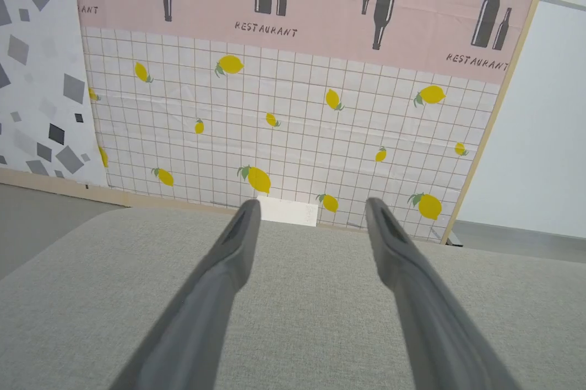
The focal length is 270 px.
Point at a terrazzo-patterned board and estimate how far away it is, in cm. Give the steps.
Position in the image: (315, 100)
Opposite edges: (95, 121), (488, 121)
Apparent size = 488 − 95 = 393 px
True size ≈ 127.5 cm
Depth = focal length × true size ÷ apparent size = 270 × 127.5 ÷ 393 = 87.6 cm
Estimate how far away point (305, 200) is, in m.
0.957
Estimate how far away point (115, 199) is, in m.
1.048
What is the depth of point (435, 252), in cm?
40.6
